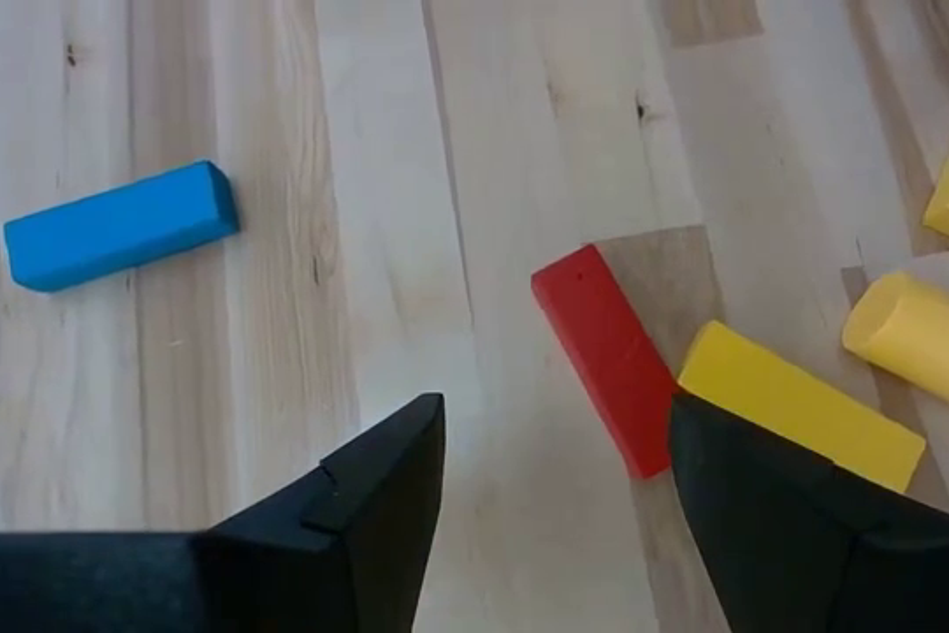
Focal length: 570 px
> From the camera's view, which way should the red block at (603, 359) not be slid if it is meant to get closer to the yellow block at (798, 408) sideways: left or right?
left
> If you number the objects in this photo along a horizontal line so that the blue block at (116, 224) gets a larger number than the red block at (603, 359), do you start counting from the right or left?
right
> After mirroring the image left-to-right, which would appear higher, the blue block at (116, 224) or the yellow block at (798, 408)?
the blue block
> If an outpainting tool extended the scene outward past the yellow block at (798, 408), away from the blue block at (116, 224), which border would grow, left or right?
right
